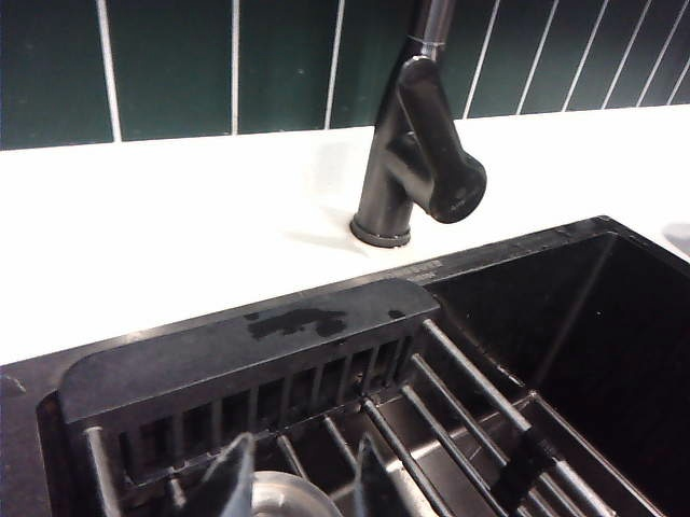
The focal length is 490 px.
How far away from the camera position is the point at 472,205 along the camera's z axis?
30.0 cm

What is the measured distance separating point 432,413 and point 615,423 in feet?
0.81

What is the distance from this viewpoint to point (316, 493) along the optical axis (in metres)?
0.26

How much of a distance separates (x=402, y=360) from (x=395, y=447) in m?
0.05

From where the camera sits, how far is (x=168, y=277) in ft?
0.99

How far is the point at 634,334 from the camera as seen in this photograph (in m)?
0.44

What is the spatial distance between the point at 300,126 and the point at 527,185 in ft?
0.87

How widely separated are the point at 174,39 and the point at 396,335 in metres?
0.22

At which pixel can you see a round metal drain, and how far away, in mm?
(286,499), 254 mm

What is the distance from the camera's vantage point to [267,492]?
0.835 ft

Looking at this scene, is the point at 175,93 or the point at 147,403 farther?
the point at 175,93

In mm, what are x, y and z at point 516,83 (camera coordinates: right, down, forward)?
(160, -173, 483)

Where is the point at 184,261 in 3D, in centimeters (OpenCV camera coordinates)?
(-10.9, 0.1, 31.7)

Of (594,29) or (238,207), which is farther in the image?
(594,29)

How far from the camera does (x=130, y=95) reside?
0.30 m

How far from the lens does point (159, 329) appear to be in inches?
10.22

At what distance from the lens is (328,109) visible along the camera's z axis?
0.38 metres

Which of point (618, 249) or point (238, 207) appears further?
point (618, 249)
